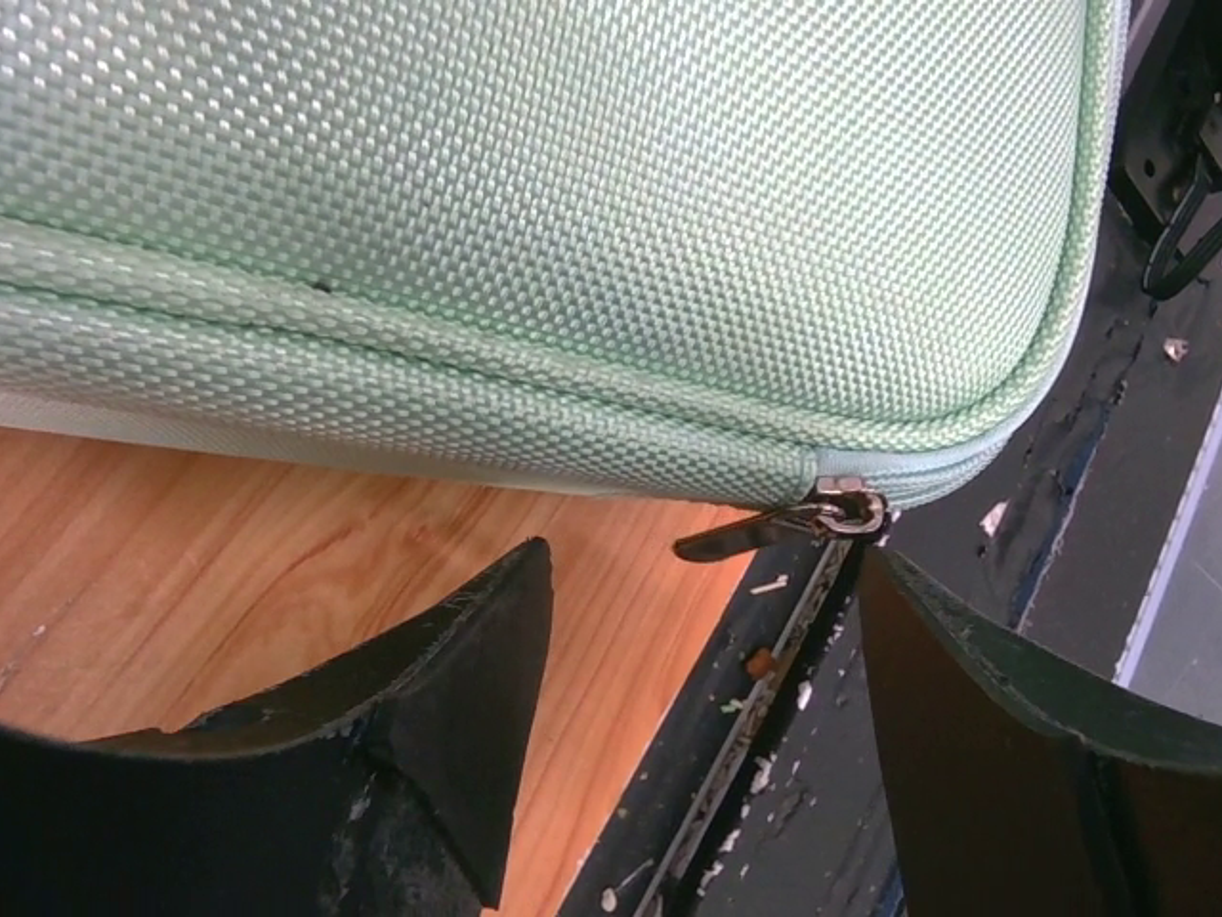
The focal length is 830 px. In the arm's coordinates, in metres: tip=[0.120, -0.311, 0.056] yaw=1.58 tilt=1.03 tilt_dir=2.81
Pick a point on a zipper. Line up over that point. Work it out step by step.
Zipper: pixel (842, 514)
Where the gripper would land: (606, 550)
Offset right in the picture ≈ -0.001 m
Offset up in the picture ≈ 0.009 m
Picture right, in the arm's axes = (cos(yaw), sin(yaw)) = (cos(1.58), sin(1.58)) = (-0.009, 1.000)
Picture up, in the arm's axes = (-sin(yaw), cos(yaw)) = (-1.000, -0.009)
Move = offset right × picture right + offset up × picture up = -0.001 × (-0.009, 1.000) + 0.009 × (-1.000, -0.009) = (-0.009, -0.001) m
New position = tip + move = (0.120, -0.311) + (-0.009, -0.001) = (0.111, -0.312) m
Length of the move = √((-0.009)² + (-0.001)²) = 0.009 m
Lined up before the move (within 0.02 m)? 0.009 < 0.02, so yes
